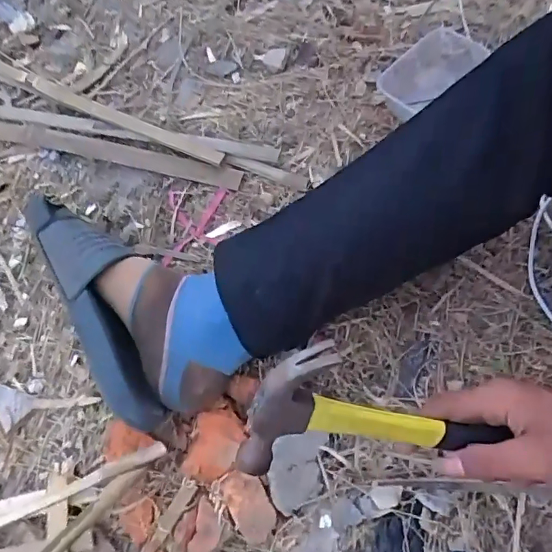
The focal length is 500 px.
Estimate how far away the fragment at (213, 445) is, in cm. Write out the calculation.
Opposite edges: (229, 408), (205, 483)
True span: about 7.4 cm
Span in the image = sqrt((229 - 205)^2 + (483 - 408)^2) = 79 px
Depth = focal length * true span / span in the image = 500 * 7.4 / 79 = 46.8 cm
